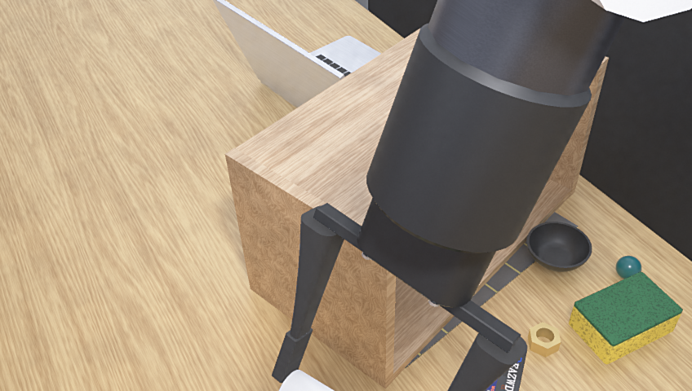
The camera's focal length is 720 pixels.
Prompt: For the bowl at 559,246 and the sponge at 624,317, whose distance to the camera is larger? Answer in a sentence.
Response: Of the bowl at 559,246 and the sponge at 624,317, the one sitting further away is the bowl.

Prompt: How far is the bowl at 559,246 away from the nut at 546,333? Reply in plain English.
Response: Straight-line distance, the bowl at 559,246 to the nut at 546,333: 14.6 centimetres.

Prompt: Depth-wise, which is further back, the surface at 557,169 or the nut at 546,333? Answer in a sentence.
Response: Checking the surface at 557,169 against the nut at 546,333, the farther from the camera turns out to be the surface at 557,169.

